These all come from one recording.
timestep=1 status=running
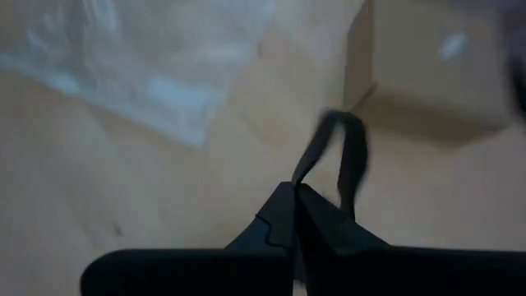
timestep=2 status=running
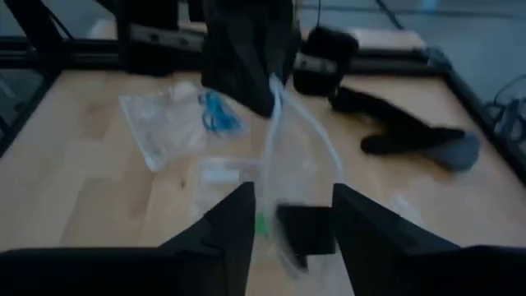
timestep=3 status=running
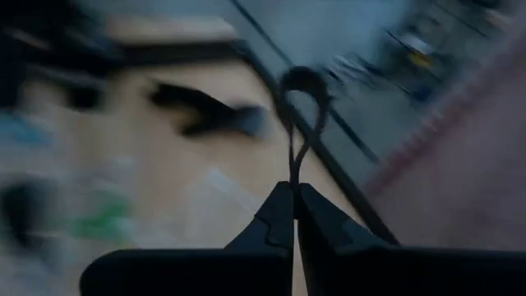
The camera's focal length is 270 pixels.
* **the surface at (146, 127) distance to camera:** 45 cm
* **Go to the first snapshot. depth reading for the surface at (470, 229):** 21 cm
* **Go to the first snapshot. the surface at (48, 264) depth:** 16 cm
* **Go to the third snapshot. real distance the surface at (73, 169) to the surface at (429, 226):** 111 cm
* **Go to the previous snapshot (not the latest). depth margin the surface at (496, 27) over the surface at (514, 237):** 203 cm
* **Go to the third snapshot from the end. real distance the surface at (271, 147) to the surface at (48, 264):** 16 cm
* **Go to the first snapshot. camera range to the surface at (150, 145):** 19 cm
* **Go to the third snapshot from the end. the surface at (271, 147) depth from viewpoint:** 21 cm
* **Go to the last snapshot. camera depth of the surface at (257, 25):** 226 cm
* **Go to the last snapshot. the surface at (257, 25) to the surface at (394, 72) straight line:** 128 cm
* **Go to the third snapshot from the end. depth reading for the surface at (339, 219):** 7 cm
